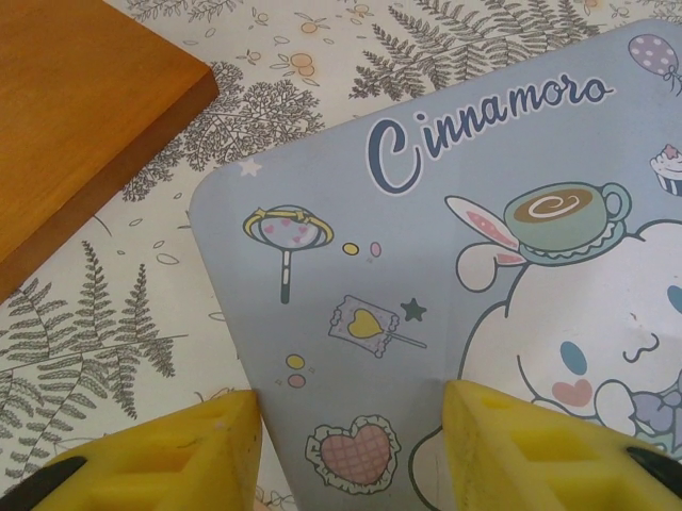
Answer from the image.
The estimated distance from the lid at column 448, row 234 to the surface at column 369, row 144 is 3.3 centimeters.
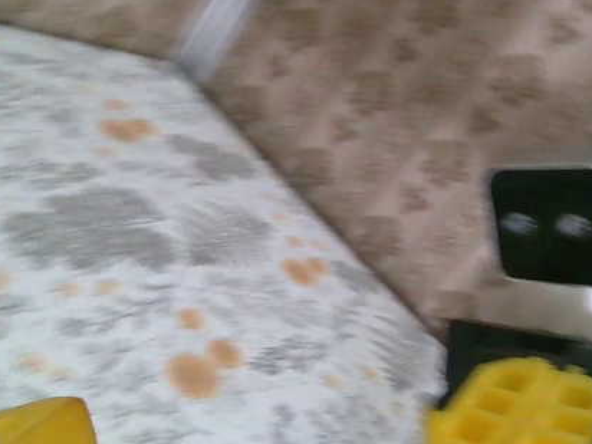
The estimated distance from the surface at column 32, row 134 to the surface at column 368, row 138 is 40.8 centimeters.
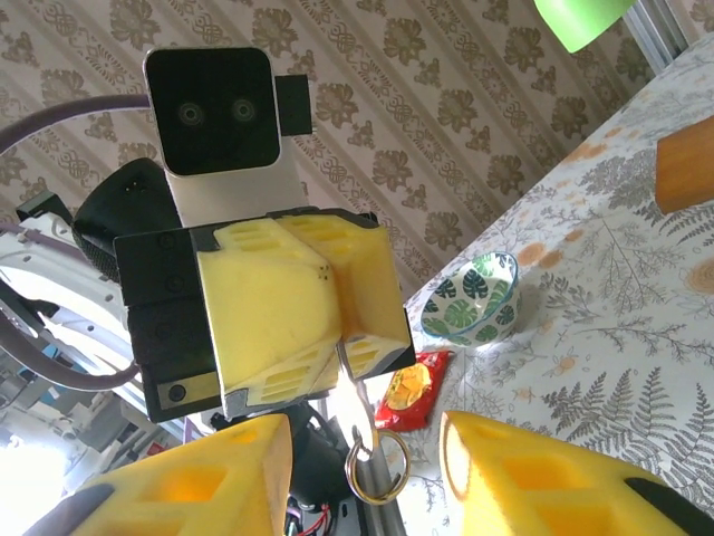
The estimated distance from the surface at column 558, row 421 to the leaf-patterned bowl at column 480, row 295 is 19.4 centimeters.
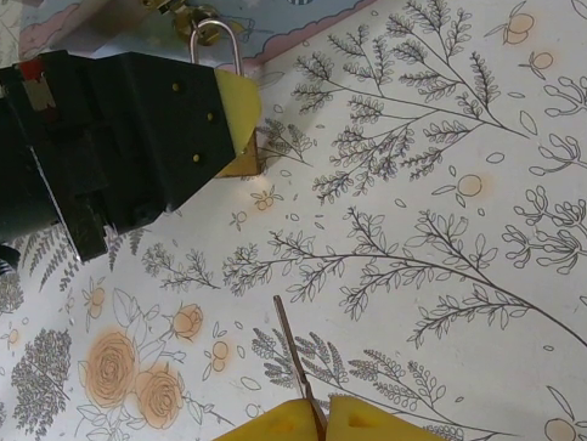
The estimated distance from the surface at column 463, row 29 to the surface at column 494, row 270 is 10.5 centimeters.
